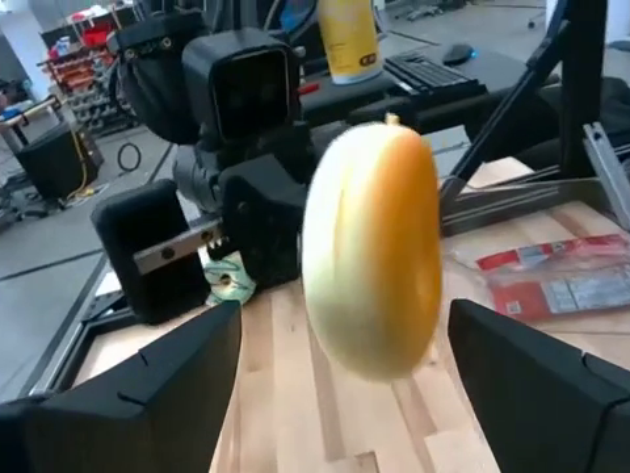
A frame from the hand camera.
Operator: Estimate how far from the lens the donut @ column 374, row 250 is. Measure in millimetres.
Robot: Somewhere near 112 mm.
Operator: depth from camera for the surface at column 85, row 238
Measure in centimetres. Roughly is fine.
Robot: Somewhere near 340 cm.
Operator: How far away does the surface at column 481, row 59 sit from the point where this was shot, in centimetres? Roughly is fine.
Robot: 110 cm, roughly.
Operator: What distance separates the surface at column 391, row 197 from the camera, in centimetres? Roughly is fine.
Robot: Depth: 11 cm.
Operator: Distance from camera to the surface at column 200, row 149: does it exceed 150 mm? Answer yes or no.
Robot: yes
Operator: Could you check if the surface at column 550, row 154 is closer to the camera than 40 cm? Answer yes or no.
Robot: no
